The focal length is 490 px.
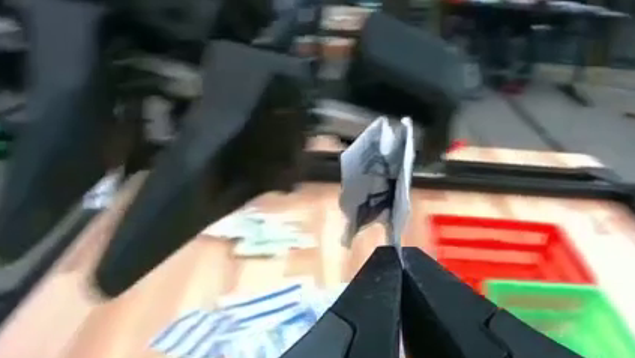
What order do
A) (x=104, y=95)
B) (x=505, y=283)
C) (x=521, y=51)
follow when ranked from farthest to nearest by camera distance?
1. (x=521, y=51)
2. (x=505, y=283)
3. (x=104, y=95)

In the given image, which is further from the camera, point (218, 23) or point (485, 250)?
point (485, 250)

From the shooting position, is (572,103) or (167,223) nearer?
(167,223)

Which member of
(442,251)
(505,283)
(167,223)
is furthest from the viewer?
(442,251)

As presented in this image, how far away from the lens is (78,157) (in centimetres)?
15.8

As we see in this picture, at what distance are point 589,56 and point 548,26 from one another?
469 millimetres

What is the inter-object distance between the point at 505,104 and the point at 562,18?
0.79 meters

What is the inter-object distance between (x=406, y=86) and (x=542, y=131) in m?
3.49

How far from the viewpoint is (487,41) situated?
11.948 ft

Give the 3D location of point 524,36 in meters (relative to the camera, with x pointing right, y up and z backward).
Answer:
(1.592, 1.092, -3.645)

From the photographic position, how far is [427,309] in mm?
79

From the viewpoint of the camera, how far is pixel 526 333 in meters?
0.07

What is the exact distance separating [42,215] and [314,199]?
533 millimetres

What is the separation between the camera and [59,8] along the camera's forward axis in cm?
15.7

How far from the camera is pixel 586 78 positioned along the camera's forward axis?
13.159 feet

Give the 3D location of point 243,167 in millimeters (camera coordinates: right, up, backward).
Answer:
(-23, 4, -161)

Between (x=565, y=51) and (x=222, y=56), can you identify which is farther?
(x=565, y=51)

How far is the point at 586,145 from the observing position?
3079 mm

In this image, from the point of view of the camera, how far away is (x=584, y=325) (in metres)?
0.43

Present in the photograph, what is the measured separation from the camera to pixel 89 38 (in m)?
0.15

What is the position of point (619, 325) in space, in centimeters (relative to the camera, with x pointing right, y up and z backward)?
(25.6, -12.4, -39.0)

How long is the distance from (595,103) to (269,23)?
14.685 feet

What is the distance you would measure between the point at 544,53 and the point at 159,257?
4.20 meters
